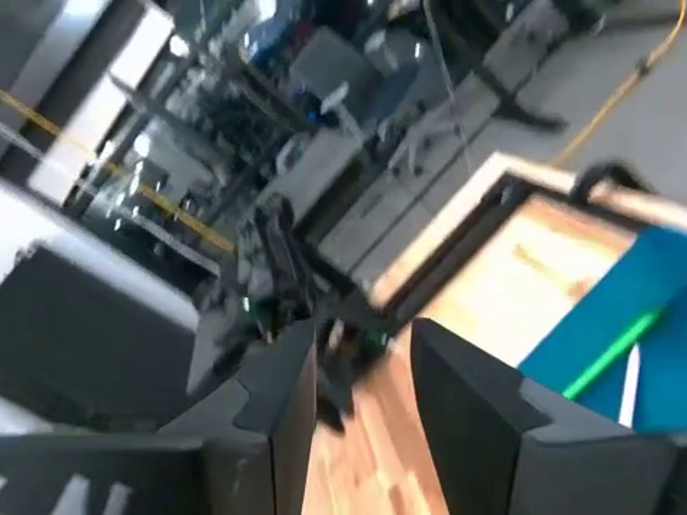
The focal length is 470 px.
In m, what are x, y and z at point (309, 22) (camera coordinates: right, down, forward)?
(-0.262, -1.814, 3.564)

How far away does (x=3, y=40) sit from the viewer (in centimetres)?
305.5

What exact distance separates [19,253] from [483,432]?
3934mm

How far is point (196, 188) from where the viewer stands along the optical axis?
12.366 feet

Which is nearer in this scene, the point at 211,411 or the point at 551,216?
the point at 211,411

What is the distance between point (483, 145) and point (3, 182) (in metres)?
3.466

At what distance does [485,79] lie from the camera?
2.740m

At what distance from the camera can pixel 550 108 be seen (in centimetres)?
268.1

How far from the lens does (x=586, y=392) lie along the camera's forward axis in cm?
45.0

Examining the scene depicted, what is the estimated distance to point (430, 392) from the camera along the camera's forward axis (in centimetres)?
9.2

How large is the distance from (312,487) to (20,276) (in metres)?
3.297

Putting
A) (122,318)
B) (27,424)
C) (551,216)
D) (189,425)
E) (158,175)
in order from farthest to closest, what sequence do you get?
(158,175) → (122,318) → (27,424) → (551,216) → (189,425)

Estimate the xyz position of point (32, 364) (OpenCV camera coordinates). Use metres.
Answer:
(-2.001, 0.685, 2.882)

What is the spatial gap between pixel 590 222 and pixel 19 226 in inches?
150.64

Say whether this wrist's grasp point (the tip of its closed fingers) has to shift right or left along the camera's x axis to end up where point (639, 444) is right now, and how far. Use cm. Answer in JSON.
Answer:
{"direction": "right", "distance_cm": 2.0}

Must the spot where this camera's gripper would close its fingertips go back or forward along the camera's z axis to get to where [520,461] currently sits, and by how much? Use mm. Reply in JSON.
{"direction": "back", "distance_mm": 49}

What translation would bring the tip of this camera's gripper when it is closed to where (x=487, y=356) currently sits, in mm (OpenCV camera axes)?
(20, -1, -24)

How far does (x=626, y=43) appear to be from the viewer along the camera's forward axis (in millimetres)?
2499

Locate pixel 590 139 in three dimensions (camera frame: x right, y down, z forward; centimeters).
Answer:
(115.9, -55.6, 222.4)

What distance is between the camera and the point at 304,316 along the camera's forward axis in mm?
676

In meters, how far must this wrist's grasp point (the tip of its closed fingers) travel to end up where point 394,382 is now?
0.608

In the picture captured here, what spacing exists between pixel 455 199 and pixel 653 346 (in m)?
0.483

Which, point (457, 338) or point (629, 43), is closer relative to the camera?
point (457, 338)

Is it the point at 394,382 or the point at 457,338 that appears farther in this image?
the point at 394,382

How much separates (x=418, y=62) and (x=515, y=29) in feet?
2.911

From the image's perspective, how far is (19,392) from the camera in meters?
2.777

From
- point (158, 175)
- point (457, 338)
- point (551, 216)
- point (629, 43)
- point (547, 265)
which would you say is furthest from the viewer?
point (158, 175)
